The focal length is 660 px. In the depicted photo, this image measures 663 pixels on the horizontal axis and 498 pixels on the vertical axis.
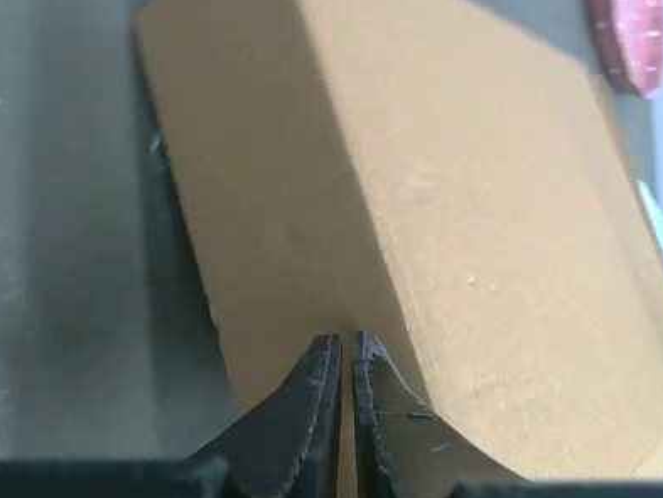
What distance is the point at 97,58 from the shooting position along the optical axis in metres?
0.19

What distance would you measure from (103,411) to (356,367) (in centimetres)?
10.0

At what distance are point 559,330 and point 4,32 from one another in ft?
0.60

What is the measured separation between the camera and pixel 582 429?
0.20 m

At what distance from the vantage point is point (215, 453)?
3.24 inches

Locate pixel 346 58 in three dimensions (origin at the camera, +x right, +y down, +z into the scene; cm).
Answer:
(0.4, -4.9, 16.9)

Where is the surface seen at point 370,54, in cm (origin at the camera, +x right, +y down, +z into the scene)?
(1.0, -5.2, 17.8)

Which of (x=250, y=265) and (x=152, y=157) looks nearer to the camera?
(x=250, y=265)

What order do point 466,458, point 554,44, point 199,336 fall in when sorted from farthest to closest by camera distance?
1. point 554,44
2. point 199,336
3. point 466,458

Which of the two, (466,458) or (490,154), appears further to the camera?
(490,154)

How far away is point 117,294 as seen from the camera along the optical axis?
0.639ft

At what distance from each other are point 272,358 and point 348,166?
0.05 meters

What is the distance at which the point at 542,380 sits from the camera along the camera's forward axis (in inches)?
7.59

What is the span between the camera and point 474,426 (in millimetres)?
157

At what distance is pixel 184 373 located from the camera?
21.3 cm

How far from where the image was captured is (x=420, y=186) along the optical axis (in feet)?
0.57

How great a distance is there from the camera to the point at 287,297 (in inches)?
6.60

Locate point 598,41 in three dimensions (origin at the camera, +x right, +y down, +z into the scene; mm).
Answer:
(224, -174, 551)

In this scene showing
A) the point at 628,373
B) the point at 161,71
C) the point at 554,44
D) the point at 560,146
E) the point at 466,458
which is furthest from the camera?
the point at 554,44

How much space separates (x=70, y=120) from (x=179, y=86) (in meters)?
0.03

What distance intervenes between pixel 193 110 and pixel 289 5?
1.65 inches

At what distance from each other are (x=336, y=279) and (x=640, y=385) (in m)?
0.16

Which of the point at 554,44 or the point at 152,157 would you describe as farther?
the point at 554,44
